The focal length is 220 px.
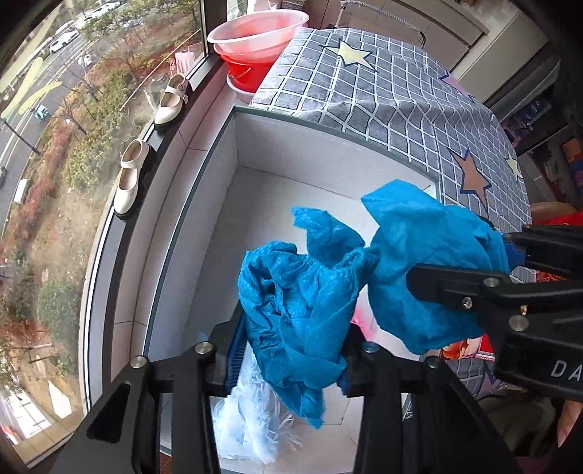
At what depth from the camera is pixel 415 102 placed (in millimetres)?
292

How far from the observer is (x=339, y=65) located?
311 mm

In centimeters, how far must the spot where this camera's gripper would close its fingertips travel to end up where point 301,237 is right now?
12.1

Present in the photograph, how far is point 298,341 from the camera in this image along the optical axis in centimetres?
7.9

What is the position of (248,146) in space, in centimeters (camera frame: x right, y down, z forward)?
(-3.8, -10.3, 20.5)

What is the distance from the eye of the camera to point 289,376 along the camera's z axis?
0.281 feet

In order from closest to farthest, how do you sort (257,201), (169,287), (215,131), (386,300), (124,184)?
(386,300), (169,287), (257,201), (124,184), (215,131)

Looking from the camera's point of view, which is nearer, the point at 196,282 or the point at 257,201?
the point at 196,282

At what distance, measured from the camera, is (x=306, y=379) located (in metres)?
0.075

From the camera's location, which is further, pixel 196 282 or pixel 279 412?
pixel 196 282

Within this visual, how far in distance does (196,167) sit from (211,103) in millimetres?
369

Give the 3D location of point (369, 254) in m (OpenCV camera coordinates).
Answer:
(0.039, 0.003, 0.099)

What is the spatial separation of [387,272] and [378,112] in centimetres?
30.2

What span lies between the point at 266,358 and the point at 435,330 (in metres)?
0.084

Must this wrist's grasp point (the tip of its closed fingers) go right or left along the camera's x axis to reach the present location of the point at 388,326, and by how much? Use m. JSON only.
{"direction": "right", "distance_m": 0.057}

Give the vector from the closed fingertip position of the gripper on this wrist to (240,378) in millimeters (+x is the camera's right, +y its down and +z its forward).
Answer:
(-37, 72, 29)

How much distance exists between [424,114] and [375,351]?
443mm

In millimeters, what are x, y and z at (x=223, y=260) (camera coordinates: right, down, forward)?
(-64, 12, 224)

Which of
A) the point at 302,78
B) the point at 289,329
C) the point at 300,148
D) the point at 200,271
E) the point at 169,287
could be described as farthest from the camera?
the point at 302,78

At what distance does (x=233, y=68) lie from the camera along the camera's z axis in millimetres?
668

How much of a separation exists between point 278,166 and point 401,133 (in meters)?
0.239

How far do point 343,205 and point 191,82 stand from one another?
0.902 metres

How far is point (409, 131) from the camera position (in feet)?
1.015

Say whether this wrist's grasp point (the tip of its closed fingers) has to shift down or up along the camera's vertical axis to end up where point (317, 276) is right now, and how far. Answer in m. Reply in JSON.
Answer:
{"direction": "up", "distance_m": 0.024}

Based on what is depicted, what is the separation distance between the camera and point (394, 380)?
5.7 cm

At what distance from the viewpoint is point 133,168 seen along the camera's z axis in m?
0.508

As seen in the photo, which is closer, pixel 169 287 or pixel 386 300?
pixel 386 300
